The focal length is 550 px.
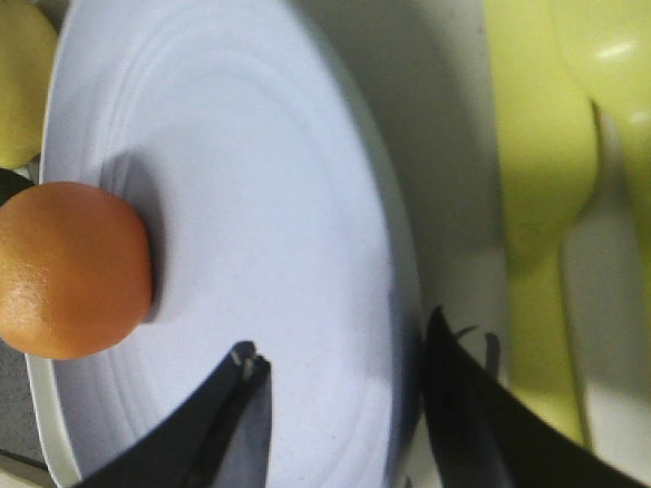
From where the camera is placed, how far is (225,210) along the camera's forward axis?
0.196 meters

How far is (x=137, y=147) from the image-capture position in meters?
0.232

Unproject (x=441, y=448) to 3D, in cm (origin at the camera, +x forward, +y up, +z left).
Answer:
(10.2, -3.7, -2.1)

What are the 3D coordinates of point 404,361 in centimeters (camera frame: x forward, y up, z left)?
(11.4, -2.4, -1.6)

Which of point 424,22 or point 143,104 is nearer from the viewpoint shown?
point 424,22

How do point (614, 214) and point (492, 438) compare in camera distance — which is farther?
point (614, 214)

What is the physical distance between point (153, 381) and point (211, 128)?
116 mm

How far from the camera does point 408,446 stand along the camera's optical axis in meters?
0.121

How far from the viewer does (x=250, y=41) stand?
17.0 cm

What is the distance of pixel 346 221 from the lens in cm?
15.9

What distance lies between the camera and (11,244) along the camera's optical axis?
196mm

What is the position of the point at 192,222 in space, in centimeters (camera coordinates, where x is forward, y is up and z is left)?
(21.1, 0.8, 5.1)

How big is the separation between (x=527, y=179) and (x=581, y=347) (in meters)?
0.040

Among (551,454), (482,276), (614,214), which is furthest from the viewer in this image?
(482,276)

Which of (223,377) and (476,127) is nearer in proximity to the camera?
(223,377)

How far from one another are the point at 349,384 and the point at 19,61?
212 millimetres

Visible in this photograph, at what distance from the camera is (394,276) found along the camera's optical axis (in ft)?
0.406

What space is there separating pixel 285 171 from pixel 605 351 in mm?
101

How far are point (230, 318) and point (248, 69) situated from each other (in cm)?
8.7

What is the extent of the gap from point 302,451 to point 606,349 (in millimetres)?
100

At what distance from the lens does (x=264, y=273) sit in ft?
0.607

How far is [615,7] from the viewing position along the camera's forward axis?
10.6cm

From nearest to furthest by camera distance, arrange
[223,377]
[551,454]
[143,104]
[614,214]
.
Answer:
[551,454] → [223,377] → [614,214] → [143,104]
